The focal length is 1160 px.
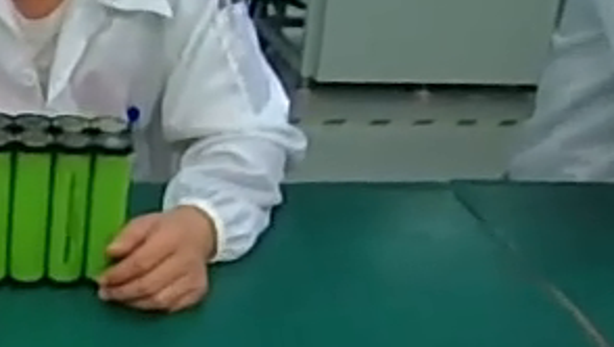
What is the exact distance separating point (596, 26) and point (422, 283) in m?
0.393

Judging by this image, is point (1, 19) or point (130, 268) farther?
point (1, 19)

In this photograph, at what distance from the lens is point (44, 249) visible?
1042 mm

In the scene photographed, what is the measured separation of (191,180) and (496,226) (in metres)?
0.418

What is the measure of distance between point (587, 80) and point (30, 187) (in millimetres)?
818

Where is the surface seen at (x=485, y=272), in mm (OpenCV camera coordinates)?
(199, 111, 1331)

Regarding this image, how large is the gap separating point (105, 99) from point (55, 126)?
22.4 centimetres

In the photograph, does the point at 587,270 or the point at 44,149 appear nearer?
the point at 44,149

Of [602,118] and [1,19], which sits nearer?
[1,19]

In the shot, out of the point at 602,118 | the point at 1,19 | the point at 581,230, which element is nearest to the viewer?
the point at 1,19

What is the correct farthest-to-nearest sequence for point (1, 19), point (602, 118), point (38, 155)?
point (602, 118)
point (1, 19)
point (38, 155)

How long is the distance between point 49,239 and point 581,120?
0.815m

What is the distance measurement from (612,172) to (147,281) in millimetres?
767

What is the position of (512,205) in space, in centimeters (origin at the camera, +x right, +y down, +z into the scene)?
(25.2, 3.9, 146.3)

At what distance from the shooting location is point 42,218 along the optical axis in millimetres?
1023

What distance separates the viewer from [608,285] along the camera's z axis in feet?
3.736

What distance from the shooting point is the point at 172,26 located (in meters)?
1.227

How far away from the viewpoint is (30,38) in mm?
1197

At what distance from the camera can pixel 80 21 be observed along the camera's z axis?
1190 millimetres

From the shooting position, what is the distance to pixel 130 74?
125.4 centimetres

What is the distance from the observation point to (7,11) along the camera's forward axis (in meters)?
1.188

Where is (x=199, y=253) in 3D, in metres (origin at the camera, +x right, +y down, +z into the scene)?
(-0.097, 0.072, 1.044)

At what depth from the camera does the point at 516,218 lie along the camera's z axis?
1408 mm
